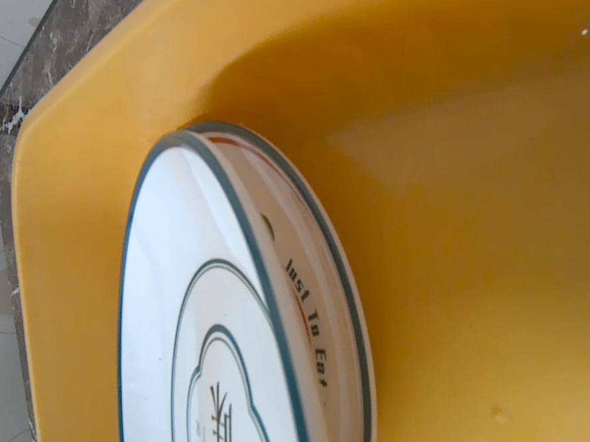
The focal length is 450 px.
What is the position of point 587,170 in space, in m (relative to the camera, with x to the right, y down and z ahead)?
(0.079, -0.013, 0.116)

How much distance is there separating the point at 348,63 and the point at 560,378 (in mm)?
115

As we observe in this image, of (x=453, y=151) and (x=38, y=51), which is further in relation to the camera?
(x=38, y=51)

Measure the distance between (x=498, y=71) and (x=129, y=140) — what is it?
173 millimetres

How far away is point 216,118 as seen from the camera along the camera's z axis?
0.209m

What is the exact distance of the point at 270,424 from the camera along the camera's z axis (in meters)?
0.118

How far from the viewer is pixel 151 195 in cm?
17.2

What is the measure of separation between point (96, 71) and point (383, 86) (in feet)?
0.342

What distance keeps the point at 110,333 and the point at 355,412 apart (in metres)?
0.200

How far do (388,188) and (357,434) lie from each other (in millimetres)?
81

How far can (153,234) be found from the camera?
7.08 inches

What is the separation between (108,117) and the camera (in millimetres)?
213

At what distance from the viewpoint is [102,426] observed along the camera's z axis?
0.273 meters

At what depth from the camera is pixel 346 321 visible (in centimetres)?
13.6

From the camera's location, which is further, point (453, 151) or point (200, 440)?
point (200, 440)

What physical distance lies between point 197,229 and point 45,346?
0.171 meters

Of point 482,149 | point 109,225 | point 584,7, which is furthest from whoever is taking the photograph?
point 109,225

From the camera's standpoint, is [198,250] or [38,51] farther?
[38,51]

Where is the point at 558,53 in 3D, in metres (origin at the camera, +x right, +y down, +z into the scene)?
(0.072, -0.042, 0.122)

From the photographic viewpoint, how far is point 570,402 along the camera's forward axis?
11.7 centimetres

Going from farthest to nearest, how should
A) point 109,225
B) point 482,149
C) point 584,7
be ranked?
point 109,225 > point 482,149 > point 584,7

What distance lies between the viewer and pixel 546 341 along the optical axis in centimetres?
12.3

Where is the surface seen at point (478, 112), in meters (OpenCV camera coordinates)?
(0.057, -0.031, 0.139)
